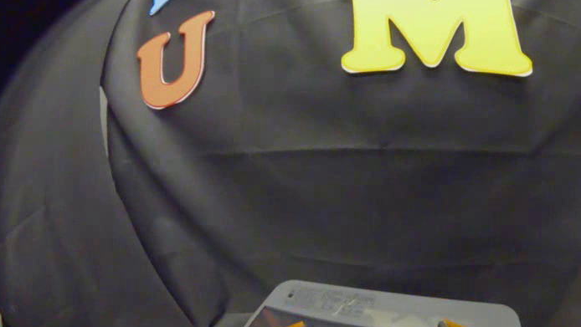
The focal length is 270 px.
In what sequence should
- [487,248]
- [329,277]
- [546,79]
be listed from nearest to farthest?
1. [546,79]
2. [487,248]
3. [329,277]

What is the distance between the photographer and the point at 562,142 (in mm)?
217

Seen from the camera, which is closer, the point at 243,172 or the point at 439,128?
the point at 439,128

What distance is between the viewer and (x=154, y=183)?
537mm

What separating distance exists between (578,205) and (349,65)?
396mm

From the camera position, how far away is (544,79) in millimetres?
210

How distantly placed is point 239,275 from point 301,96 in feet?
1.331

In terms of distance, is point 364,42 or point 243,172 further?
point 243,172

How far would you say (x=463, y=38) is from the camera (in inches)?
9.23

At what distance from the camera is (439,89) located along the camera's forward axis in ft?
0.890

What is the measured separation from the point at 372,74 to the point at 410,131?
94mm

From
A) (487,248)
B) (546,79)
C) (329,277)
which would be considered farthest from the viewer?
(329,277)

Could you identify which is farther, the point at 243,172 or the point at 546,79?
the point at 243,172

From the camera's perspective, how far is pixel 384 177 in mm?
332

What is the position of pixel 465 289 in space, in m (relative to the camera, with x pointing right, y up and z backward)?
(0.267, -0.222, -0.311)

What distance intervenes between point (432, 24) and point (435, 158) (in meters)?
0.197

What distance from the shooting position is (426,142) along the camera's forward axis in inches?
11.73

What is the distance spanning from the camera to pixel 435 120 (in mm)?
285

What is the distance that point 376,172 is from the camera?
33.5cm

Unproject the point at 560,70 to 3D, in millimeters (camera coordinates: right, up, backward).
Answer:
(312, 176, -194)

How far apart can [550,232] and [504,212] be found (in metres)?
0.097

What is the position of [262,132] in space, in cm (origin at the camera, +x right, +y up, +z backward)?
(-4.2, 5.2, -38.7)

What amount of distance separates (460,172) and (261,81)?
0.986 feet
